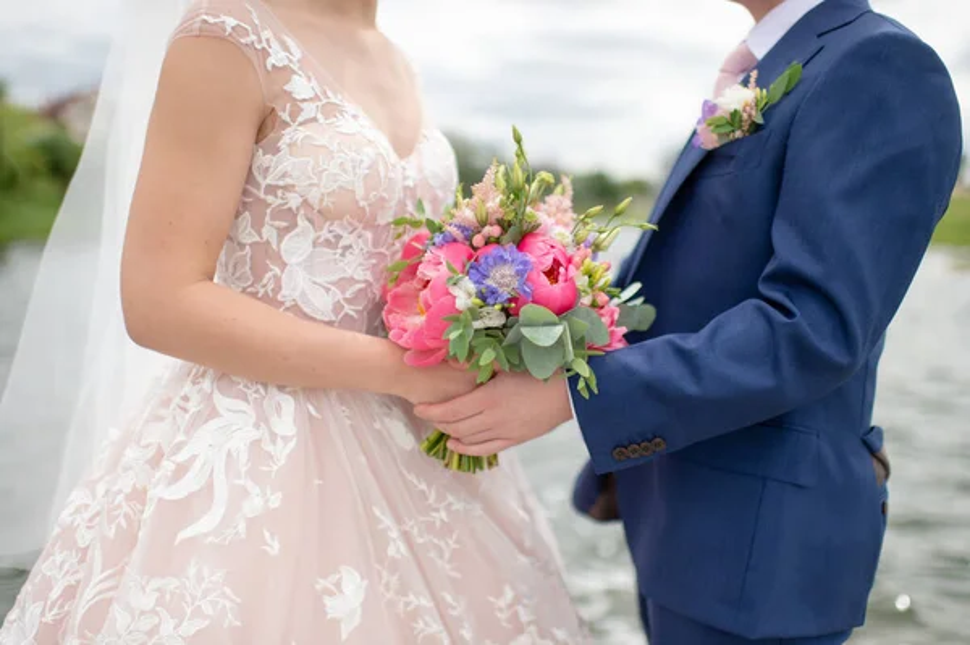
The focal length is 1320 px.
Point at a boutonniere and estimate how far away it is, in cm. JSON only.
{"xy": [741, 109], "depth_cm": 133.4}
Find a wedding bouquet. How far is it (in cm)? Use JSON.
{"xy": [510, 286], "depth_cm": 122.8}
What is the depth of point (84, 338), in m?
1.581
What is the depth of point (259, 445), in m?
1.284
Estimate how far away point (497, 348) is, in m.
1.248
